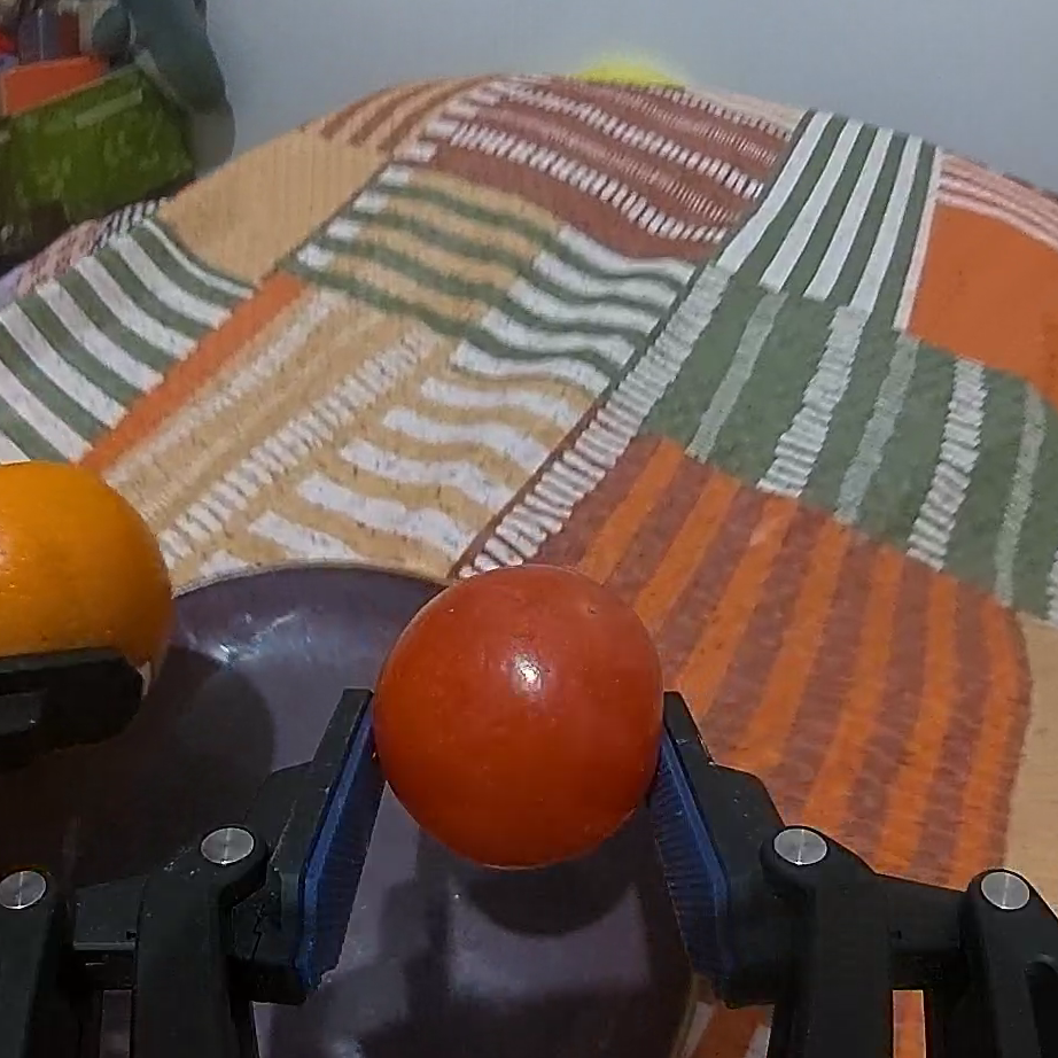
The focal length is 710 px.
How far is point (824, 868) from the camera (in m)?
0.070
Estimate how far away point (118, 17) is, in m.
0.966
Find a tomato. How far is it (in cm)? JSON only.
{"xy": [516, 703], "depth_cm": 9.2}
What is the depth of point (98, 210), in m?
1.156
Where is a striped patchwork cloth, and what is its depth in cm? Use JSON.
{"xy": [829, 388], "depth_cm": 28.2}
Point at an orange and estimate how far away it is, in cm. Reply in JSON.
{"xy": [20, 559], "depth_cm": 10.6}
